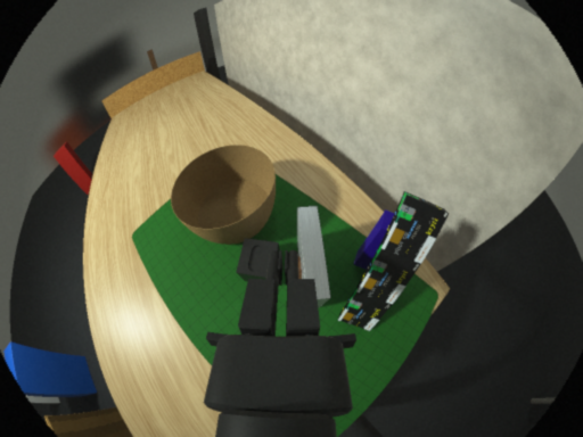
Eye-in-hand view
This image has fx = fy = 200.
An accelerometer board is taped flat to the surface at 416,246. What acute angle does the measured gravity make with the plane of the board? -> 33 degrees
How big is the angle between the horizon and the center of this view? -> 59 degrees
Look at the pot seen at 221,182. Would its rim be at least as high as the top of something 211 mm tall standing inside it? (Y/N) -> N
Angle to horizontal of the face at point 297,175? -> 0 degrees
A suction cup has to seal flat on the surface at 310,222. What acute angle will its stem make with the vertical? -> 0 degrees
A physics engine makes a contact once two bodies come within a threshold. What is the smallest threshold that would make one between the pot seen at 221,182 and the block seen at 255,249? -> 11 mm
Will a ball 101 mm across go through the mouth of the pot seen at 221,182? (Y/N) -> Y
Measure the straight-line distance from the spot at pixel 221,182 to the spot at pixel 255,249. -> 249 mm
